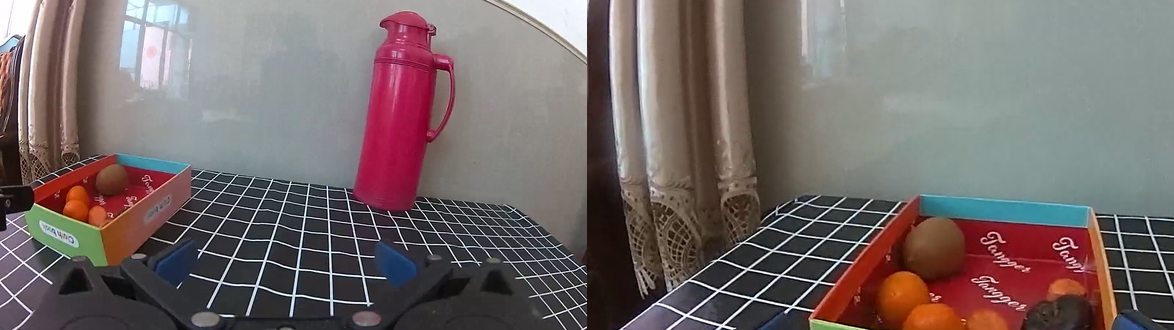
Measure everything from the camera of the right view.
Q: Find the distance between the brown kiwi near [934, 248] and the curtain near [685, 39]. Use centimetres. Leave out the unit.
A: 46.6
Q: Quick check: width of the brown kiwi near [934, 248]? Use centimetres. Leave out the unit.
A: 5.6
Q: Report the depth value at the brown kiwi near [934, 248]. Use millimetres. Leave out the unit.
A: 412
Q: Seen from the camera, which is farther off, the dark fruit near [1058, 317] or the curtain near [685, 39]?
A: curtain
